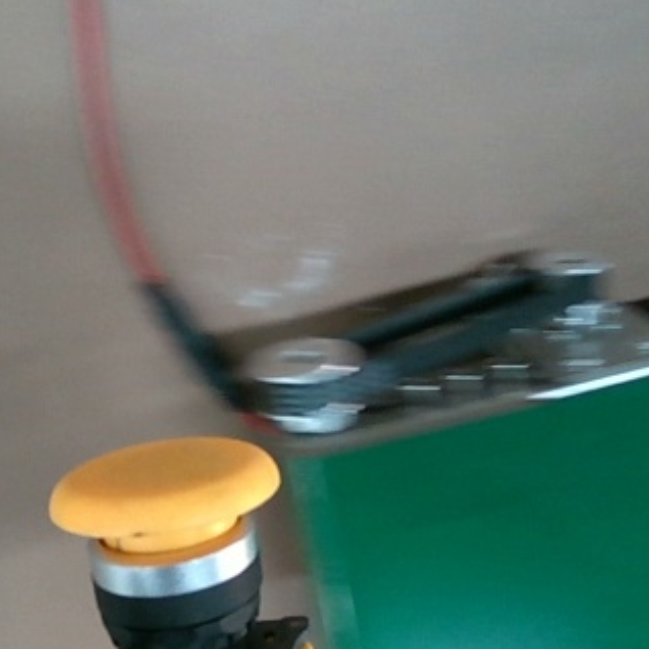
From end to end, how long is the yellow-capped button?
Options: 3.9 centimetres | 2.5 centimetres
3.9 centimetres
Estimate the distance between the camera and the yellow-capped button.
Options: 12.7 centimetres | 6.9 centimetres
12.7 centimetres
